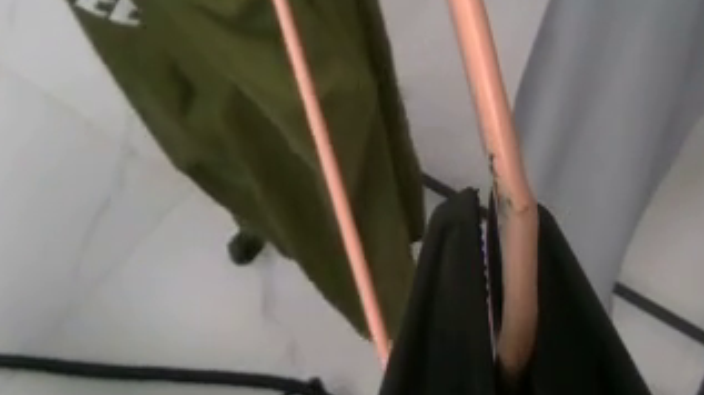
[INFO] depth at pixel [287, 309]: 112cm
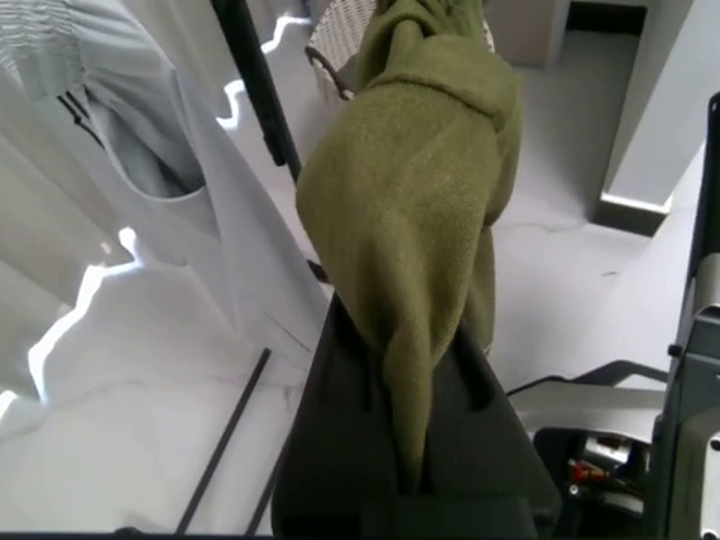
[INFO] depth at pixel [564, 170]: 136cm
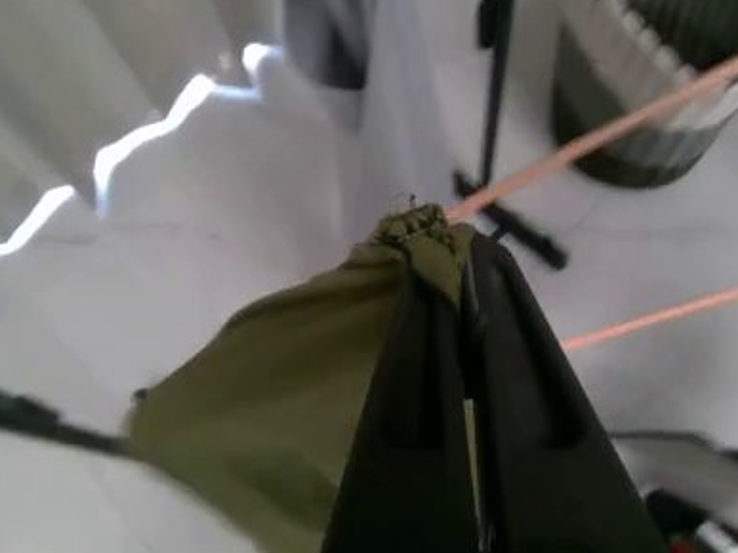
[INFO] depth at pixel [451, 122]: 134cm
